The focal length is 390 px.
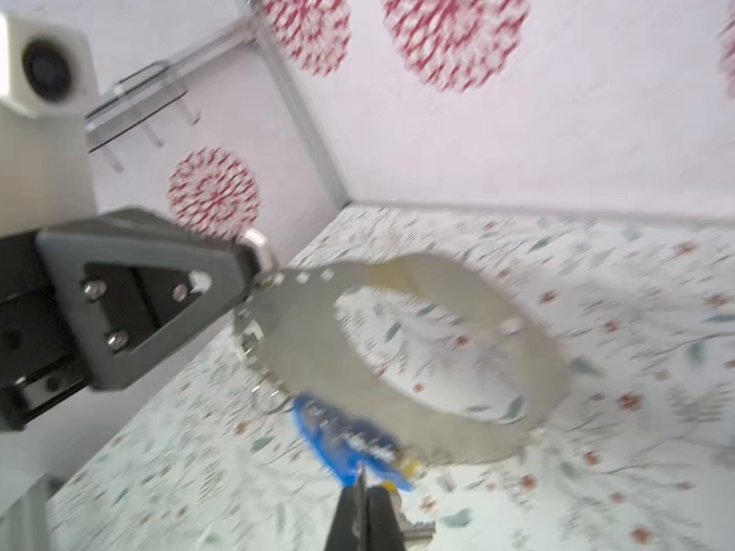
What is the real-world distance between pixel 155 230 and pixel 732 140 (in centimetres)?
54.2

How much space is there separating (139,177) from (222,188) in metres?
0.141

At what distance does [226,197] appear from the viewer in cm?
75.0

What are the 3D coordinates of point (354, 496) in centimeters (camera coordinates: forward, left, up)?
(8.5, 0.3, -4.6)

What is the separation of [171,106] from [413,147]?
1.368 ft

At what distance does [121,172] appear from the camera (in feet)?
2.051

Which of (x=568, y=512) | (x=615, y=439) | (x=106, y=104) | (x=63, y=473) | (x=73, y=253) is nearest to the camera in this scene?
(x=73, y=253)

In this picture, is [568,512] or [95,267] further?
[568,512]

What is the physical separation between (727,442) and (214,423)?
0.542 metres

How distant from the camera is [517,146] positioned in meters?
0.567

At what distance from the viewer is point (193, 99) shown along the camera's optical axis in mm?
682

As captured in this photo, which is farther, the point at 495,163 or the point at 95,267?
the point at 495,163

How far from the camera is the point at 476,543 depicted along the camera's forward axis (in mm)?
297

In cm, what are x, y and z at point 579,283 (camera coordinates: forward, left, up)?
(44.0, -24.1, -0.9)

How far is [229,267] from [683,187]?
1.769 ft

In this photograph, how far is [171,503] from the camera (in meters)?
0.456

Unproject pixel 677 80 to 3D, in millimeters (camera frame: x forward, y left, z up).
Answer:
(408, -322, 189)

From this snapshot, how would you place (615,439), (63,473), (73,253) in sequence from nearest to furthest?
(73,253), (615,439), (63,473)

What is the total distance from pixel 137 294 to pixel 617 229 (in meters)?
0.512

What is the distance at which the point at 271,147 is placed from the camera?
796 mm

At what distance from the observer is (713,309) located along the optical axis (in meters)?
0.354

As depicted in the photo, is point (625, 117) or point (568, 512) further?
point (625, 117)

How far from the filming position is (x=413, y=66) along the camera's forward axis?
1.951ft
